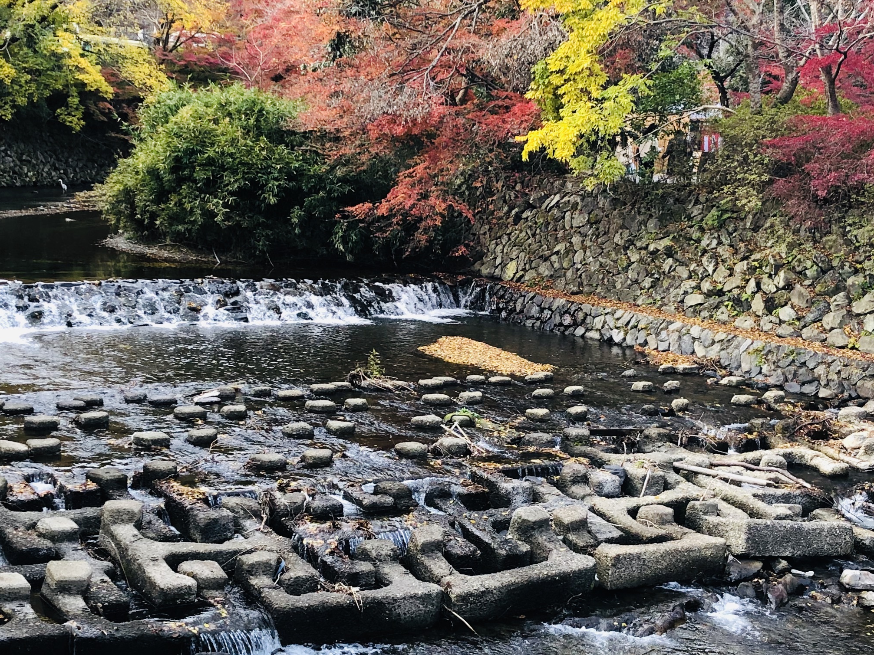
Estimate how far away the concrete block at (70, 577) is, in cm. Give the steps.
Opposite edges: (44, 577), (91, 577)
Real size ≈ 31.2 cm
Size in the image = 91 − 44 = 47 px
Focal length ≈ 1080 px
Depth = focal length × real size ÷ size in the image = 1080 × 31.2 ÷ 47 = 716.9 cm
